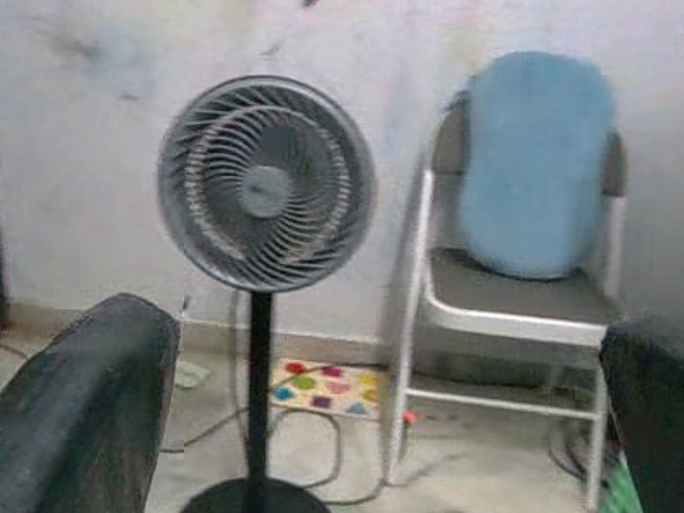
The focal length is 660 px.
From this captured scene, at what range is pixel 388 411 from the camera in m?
1.421

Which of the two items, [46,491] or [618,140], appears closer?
[46,491]

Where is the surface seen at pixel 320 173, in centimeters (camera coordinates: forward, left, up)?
(76.6, 2.5, 9.3)

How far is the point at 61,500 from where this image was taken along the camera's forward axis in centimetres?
5.9

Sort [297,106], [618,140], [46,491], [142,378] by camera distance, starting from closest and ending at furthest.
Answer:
[46,491]
[142,378]
[297,106]
[618,140]

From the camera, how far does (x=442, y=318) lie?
1.106m

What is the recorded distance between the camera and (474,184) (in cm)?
126.8

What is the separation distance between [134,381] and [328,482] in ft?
3.939

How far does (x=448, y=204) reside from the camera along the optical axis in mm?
1349

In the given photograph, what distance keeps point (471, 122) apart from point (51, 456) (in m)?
1.283

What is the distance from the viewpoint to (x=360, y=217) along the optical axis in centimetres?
77.4

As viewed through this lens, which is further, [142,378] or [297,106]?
[297,106]

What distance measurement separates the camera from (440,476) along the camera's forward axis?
4.097 feet

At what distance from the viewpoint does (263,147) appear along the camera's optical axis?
29.85 inches

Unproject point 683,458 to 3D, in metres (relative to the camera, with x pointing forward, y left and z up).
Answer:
(0.078, -0.041, -0.024)

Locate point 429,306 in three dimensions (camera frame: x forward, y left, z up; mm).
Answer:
(1121, -147, -87)

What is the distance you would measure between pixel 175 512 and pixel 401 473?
1.389 ft

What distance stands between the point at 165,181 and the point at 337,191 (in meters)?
0.196

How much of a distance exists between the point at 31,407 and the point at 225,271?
730 mm

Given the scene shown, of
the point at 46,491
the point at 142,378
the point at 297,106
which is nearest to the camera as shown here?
the point at 46,491

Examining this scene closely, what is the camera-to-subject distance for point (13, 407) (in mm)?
63

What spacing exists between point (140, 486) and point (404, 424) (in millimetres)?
1350
